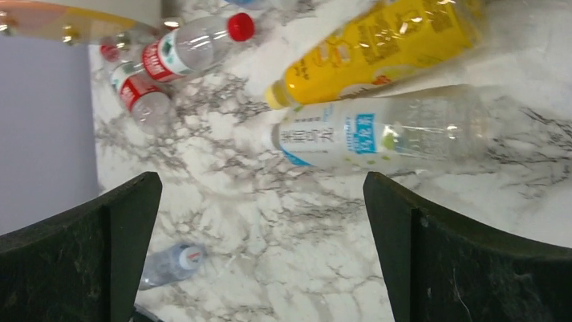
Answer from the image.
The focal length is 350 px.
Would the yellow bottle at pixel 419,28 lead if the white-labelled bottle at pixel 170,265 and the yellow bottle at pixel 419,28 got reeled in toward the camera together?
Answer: Yes
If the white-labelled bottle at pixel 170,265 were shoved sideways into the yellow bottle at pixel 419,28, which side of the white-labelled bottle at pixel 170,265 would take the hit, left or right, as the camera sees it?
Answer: Right
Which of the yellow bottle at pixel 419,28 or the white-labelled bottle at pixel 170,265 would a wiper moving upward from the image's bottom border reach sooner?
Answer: The white-labelled bottle
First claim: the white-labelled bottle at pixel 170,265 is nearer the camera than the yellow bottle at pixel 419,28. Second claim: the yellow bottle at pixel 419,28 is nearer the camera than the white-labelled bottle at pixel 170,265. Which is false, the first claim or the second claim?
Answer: The first claim
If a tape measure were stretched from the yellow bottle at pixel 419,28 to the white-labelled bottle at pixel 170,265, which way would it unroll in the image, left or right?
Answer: Left
